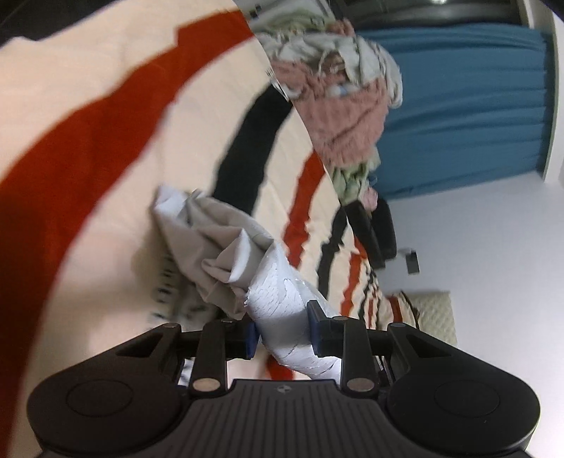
What is the depth value of the point at (400, 123)?
About 1585 millimeters from the camera.

Tell me how far into the scene the striped bedspread @ (105, 70) sits, measured from the camera.
Somewhere near 136 millimeters.

Tell me if the point at (468, 172) is nearer to the camera than 1000 millimeters. (Y/N)
N

From the camera, how far is the point at (244, 70)?
The camera is 354 millimeters from the point at (244, 70).

Say which is more distant from the camera: the point at (61, 263) or the point at (376, 126).
The more distant is the point at (376, 126).

Which one is deeper in the image, the point at (421, 91) or the point at (293, 171)?
The point at (421, 91) is further away.

Roughly how far is the point at (61, 263) from the striped bedspread @ (105, 70) in the actual scene?
Around 151 millimeters.

From the point at (468, 172), how far is the point at (293, 171)?
I get 2048 millimeters.

